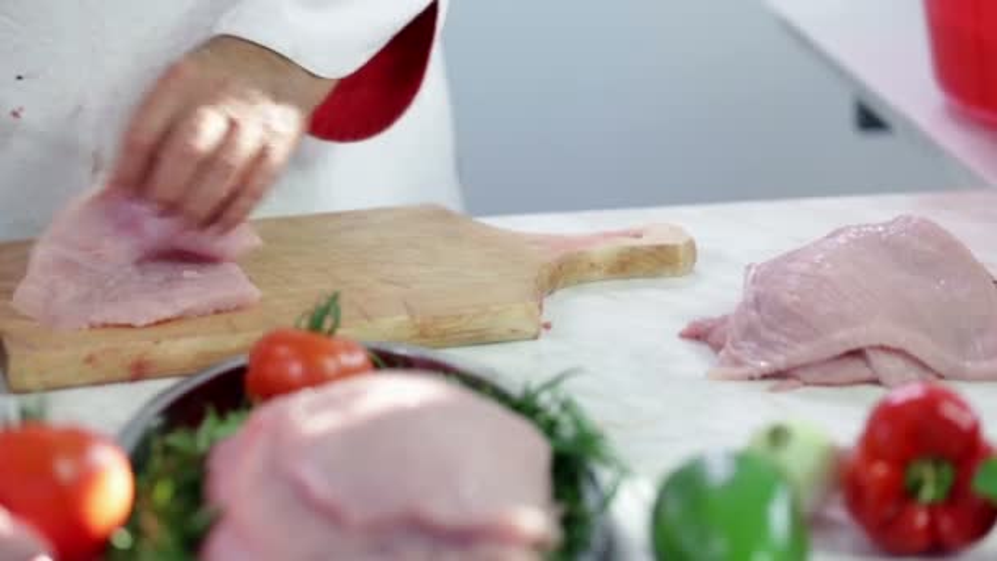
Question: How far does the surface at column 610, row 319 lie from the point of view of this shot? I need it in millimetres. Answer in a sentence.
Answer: Looking through the camera, the surface at column 610, row 319 is about 1737 mm away.

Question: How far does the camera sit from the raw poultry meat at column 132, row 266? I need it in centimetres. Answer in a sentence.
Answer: The raw poultry meat at column 132, row 266 is at a depth of 171.5 cm.

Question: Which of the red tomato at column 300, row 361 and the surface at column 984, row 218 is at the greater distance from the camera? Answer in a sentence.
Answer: Given the red tomato at column 300, row 361 and the surface at column 984, row 218, the farther one from the lens is the surface at column 984, row 218.

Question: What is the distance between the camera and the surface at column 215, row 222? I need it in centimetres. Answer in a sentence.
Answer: Looking through the camera, the surface at column 215, row 222 is about 170.3 cm away.

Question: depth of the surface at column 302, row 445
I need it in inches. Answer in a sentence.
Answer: The surface at column 302, row 445 appears at a camera distance of 48.5 in.

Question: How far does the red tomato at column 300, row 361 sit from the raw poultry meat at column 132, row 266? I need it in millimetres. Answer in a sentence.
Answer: The raw poultry meat at column 132, row 266 and the red tomato at column 300, row 361 are 365 mm apart.

